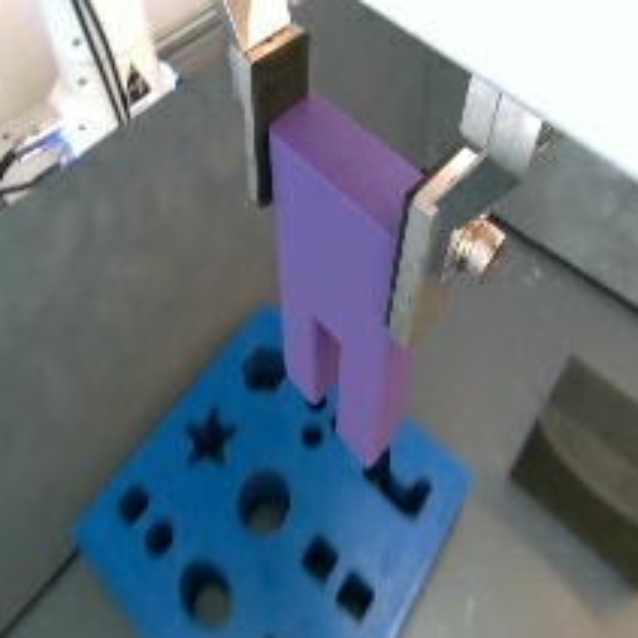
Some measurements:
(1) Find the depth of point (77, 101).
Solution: Approx. 543 mm
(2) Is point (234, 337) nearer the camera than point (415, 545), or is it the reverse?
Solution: Point (415, 545)
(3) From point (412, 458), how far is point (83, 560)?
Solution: Approx. 291 mm
